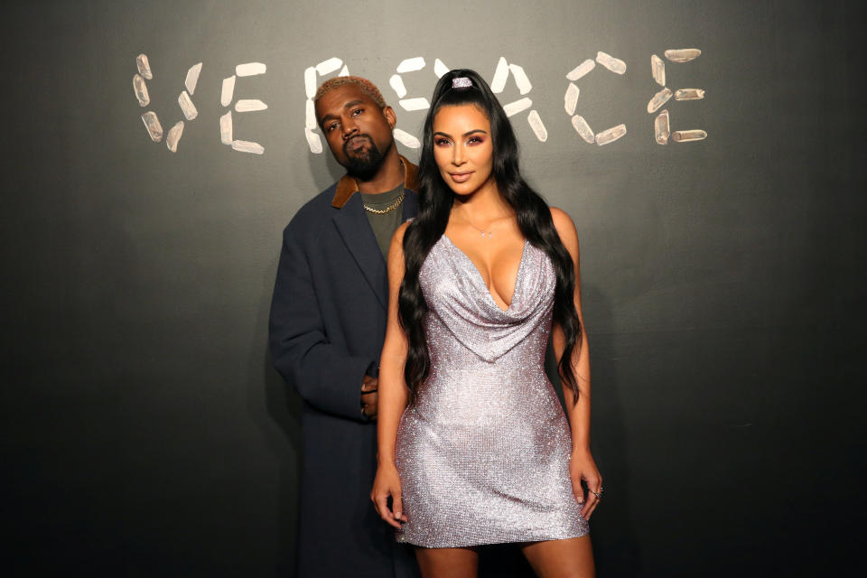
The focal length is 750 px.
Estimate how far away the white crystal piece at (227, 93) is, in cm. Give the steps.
Edges: (229, 76), (224, 107)
Actual size ≈ 12.2 cm
Size in pixels = √((229 - 224)² + (107 - 76)²) = 31 px
Distance from the camera = focal length · actual size / size in pixels = 750 · 12.2 / 31 = 295.2 cm
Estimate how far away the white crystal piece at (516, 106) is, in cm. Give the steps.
Edges: (505, 111), (532, 101)
Actual size ≈ 11.2 cm
Size in pixels = √((532 - 505)² + (111 - 101)²) = 29 px
Distance from the camera = focal length · actual size / size in pixels = 750 · 11.2 / 29 = 289.7 cm
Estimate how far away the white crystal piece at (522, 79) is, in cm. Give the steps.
Edges: (512, 63), (526, 94)
Actual size ≈ 13.0 cm
Size in pixels = √((526 - 512)² + (94 - 63)²) = 34 px
Distance from the camera = focal length · actual size / size in pixels = 750 · 13.0 / 34 = 286.8 cm
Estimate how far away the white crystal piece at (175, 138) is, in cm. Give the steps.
Edges: (181, 120), (170, 151)
Actual size ≈ 12.9 cm
Size in pixels = √((181 - 170)² + (151 - 120)²) = 33 px
Distance from the camera = focal length · actual size / size in pixels = 750 · 12.9 / 33 = 293.2 cm
